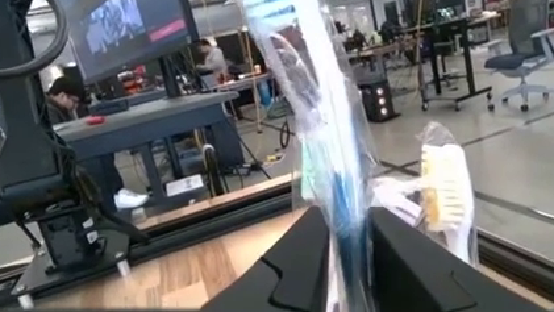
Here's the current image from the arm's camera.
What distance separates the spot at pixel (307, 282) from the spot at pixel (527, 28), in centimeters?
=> Around 442.3 cm.
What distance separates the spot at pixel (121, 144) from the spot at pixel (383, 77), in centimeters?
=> Around 433.9 cm.
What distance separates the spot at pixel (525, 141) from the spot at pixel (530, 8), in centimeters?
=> Around 133.9 cm.
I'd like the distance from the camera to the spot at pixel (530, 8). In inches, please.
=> Around 143.0 in.
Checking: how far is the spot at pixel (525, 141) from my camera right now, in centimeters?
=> Around 316.5 cm.
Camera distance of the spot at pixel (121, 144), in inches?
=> Around 38.1 in.
